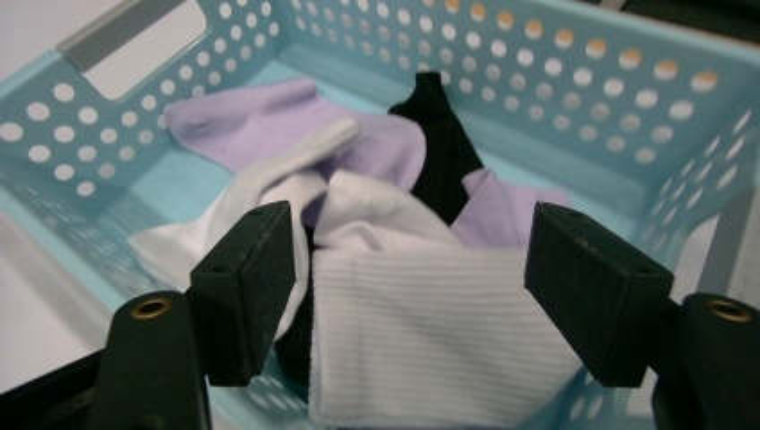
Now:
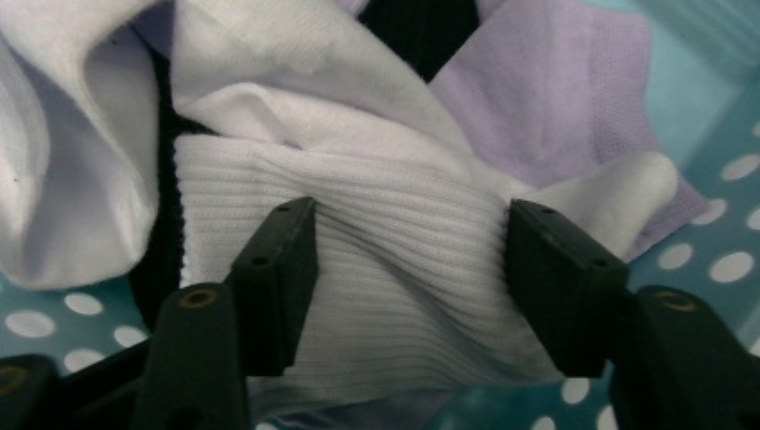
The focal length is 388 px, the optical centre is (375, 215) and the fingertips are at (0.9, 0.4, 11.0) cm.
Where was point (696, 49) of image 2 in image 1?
[602, 203]
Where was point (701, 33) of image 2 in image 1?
[603, 196]
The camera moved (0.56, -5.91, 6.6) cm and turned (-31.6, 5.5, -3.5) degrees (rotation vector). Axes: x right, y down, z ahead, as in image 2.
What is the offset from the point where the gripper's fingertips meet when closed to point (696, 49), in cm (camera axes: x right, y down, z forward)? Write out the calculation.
Same point in image 1: (602, 203)
Lens distortion: small
Corrected for the turn = (602, 203) rotated by (31.6, -5.5, 3.5) degrees = (596, -16)
Parallax in x = 596 - 696 = -100 px
Pixels from centre = 596 - 375 = 221 px
Depth = (focal length * move right - pixels from centre * move ahead) / parallax = (388 * 0.56 - 221 * 6.6) / (-100) = (217.28 - 1458.6) / (-100) = -1241.32 / (-100) = 12.4 cm
Right of the camera ~ 10.4 cm
Down from the camera ~ -5.4 cm
Offset = (right, down, depth) - fingertips = (10.4, -5.4, 12.4) - (0.9, 0.4, 11.0) = (9.5, -5.8, 1.4) cm
Between the fingers? no
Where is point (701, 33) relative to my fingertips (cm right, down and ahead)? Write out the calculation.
Same point in image 1: (603, 196)
Lens distortion: small
Corrected for the turn = (603, 196) rotated by (31.6, -5.5, 3.5) degrees = (600, -25)
Parallax in x = 600 - 701 = -101 px
Pixels from centre = 600 - 375 = 225 px
Depth = (focal length * move right - pixels from centre * move ahead) / parallax = (388 * 0.56 - 225 * 6.6) / (-101) = (217.28 - 1485) / (-101) = -1267.72 / (-101) = 12.6 cm
Right of the camera = (x - centre x) * depth / focal length = (701 - 375) * 12.6 / 388 = 10.6 cm
Down from the camera = (y - centre y) * depth / focal length = (33 - 215) * 12.6 / 388 = -5.9 cm
Offset = (right, down, depth) - fingertips = (10.6, -5.9, 12.6) - (0.9, 0.4, 11.0) = (9.7, -6.3, 1.6) cm
Between the fingers? no
